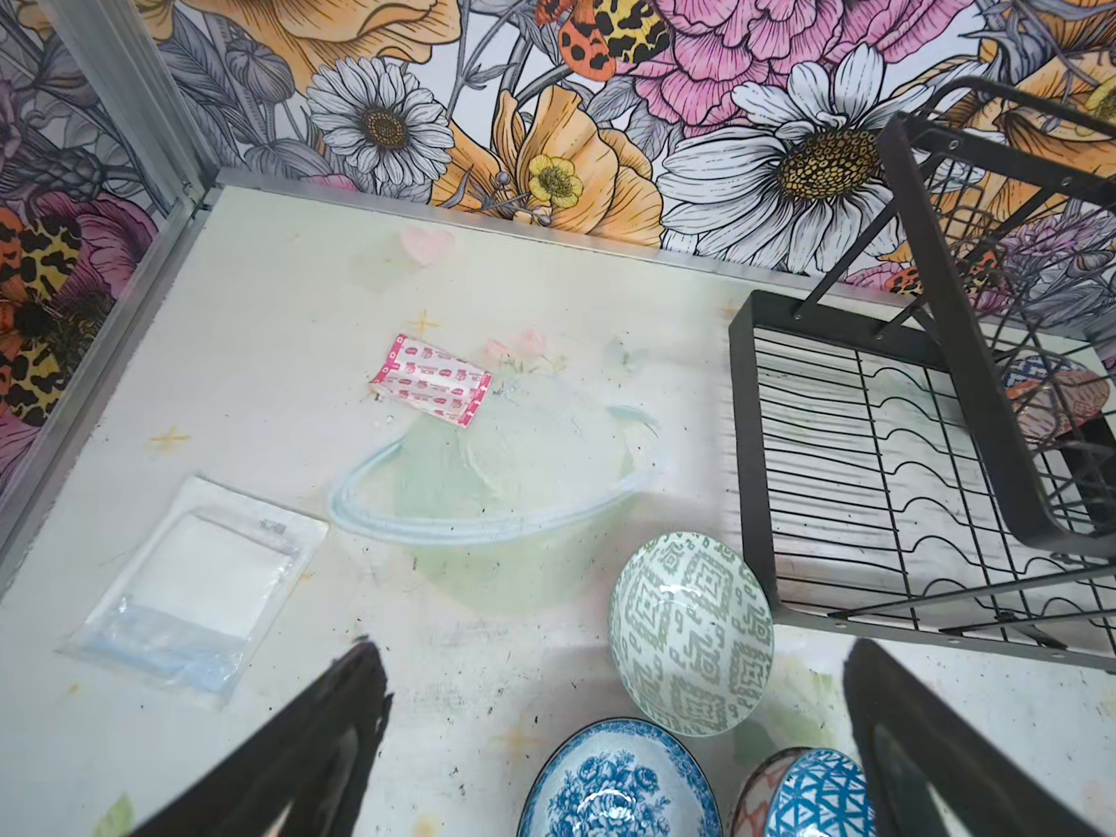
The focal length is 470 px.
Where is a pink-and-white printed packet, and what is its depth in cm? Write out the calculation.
Location: (427, 379)
Endpoints: (385, 361), (481, 402)
Apparent span = √((481 − 385)² + (402 − 361)²) = 104 px
True span ≈ 8.8 cm
Distance = focal length × true span ÷ apparent span = 470 × 8.8 ÷ 104 = 39.8 cm
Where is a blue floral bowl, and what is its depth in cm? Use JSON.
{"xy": [622, 782], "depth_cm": 30.8}
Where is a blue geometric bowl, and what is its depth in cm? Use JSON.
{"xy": [822, 803], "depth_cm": 26.3}
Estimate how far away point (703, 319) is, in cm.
52.4
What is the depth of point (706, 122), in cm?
45.3
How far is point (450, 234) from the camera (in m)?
0.491
